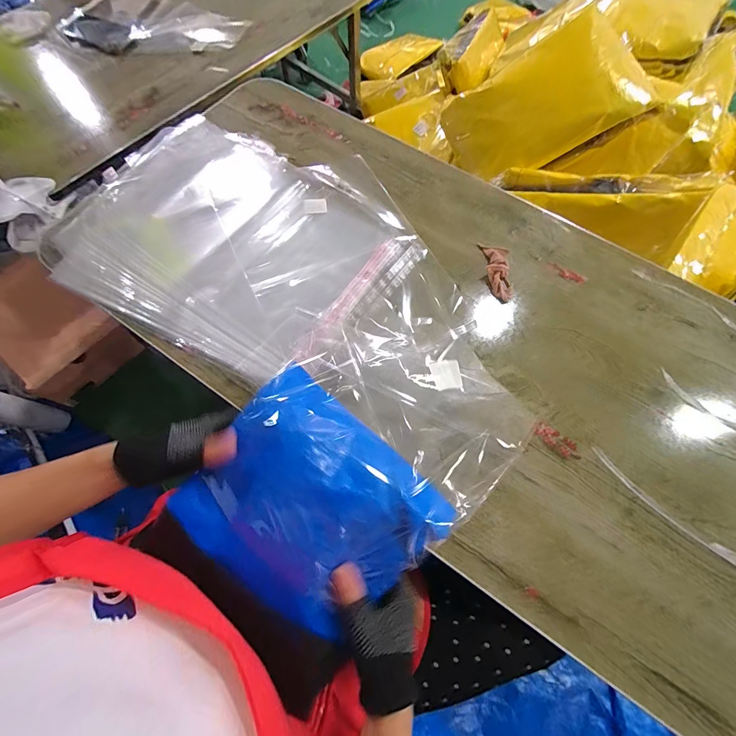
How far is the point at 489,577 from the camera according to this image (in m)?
0.408

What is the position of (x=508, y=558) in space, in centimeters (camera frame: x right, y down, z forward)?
(17.3, 23.4, 41.6)

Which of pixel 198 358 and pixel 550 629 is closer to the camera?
pixel 550 629

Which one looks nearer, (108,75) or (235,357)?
(235,357)

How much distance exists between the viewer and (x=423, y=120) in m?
0.884

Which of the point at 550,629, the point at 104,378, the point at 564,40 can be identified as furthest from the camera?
the point at 104,378

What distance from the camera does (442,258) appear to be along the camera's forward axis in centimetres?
57.9

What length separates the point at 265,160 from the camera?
2.092ft

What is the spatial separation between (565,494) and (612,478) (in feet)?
0.232

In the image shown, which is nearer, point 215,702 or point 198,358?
point 215,702

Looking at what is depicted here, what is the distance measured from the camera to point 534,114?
2.059ft

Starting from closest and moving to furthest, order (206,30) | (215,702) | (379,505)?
(215,702)
(379,505)
(206,30)

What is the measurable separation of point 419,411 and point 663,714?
0.412 metres

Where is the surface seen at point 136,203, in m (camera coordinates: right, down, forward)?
(-0.398, -0.282, 0.581)

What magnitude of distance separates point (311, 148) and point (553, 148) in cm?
46.8

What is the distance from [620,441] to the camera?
472 mm

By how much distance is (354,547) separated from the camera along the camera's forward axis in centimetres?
31.1

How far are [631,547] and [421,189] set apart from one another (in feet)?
2.111

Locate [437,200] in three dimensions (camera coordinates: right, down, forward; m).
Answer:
(0.129, -0.312, 0.629)

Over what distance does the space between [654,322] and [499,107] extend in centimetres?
48.5

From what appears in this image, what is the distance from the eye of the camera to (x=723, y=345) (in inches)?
20.88

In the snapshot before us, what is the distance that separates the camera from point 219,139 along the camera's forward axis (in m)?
0.653

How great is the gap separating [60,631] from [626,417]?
627 millimetres
